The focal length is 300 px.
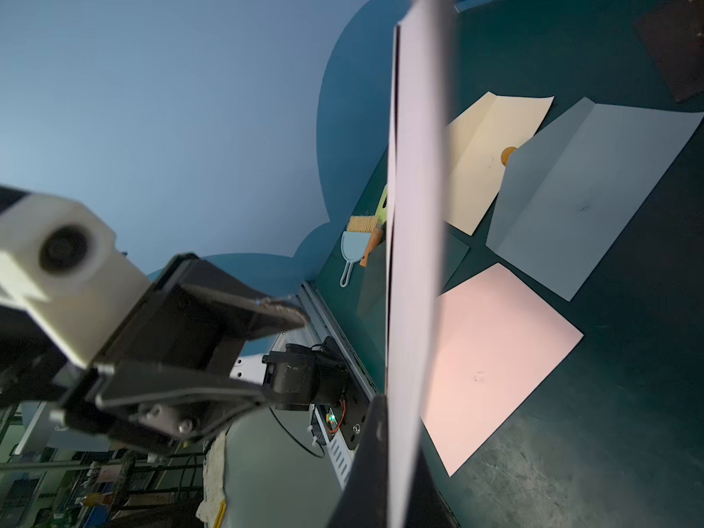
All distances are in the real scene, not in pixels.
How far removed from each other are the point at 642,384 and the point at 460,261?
240mm

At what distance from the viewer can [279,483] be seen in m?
0.63

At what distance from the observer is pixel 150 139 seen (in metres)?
0.58

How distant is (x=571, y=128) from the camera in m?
0.35

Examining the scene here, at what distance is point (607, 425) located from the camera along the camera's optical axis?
260 mm

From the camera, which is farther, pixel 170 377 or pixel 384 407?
pixel 170 377

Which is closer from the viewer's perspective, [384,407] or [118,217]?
[384,407]

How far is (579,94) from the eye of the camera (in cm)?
36.7

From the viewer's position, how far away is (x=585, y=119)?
1.140ft

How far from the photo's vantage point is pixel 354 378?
541 millimetres

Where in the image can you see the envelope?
(413,228)

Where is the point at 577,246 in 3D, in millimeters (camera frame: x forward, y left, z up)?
(320, -262, 19)

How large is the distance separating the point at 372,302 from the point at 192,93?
0.51 m

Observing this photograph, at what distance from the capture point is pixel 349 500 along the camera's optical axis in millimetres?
65

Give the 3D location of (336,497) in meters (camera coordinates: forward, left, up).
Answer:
(0.493, 0.020, -0.343)

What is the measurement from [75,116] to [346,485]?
71.5 cm

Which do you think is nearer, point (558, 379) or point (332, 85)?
point (558, 379)

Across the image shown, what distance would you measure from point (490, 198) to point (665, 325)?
0.807ft
